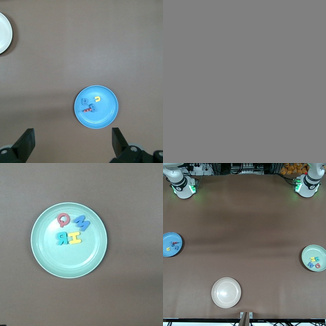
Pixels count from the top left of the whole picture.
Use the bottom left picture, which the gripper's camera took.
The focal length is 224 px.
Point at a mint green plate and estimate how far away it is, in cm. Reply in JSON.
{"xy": [74, 262], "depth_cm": 61.2}
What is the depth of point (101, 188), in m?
0.597
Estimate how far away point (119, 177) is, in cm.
59.5
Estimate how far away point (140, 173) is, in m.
0.595
